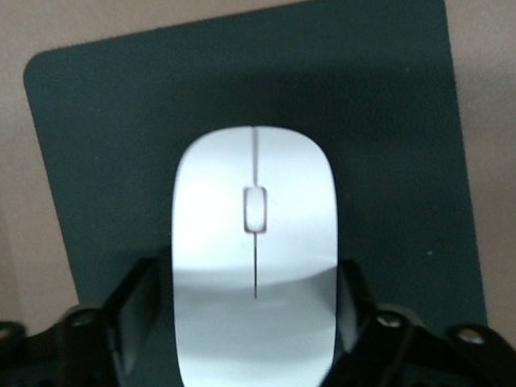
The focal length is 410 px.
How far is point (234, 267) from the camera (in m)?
0.140
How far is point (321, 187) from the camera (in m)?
0.141
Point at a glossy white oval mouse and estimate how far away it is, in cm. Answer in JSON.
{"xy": [256, 254], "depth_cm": 14.0}
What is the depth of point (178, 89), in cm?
15.9
